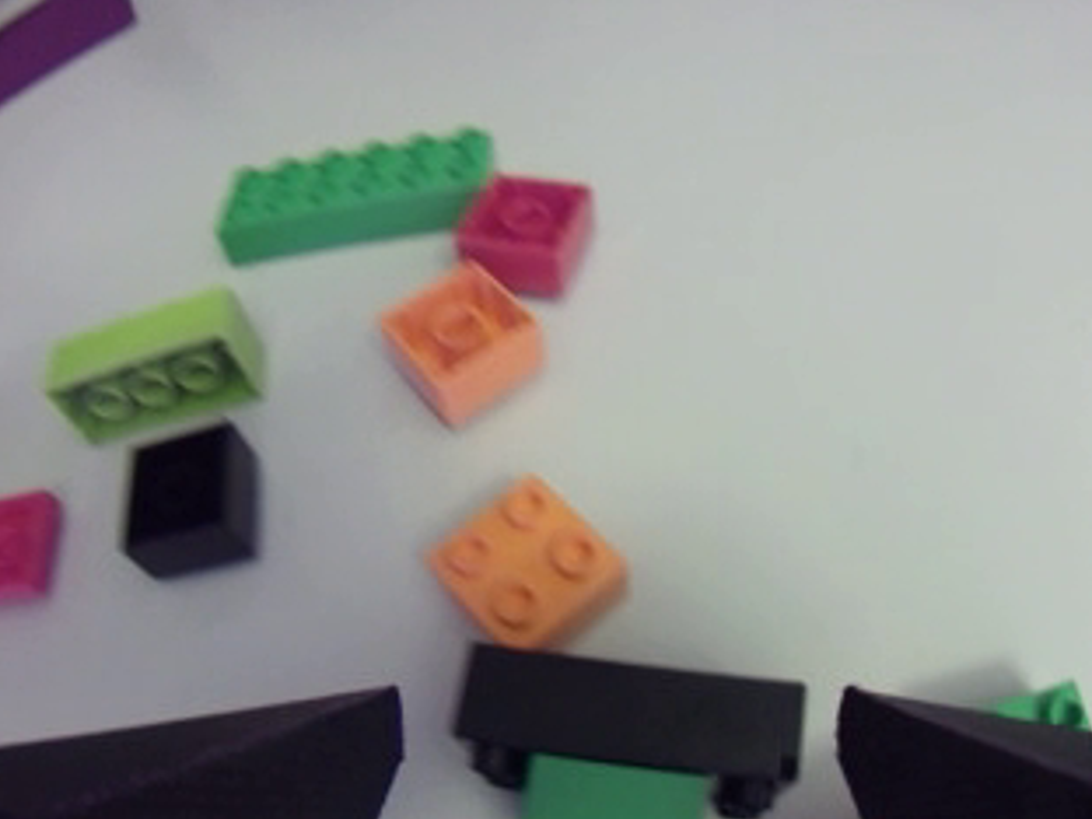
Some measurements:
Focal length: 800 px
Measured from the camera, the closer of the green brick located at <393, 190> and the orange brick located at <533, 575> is the orange brick.
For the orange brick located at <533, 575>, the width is 2.9 centimetres.
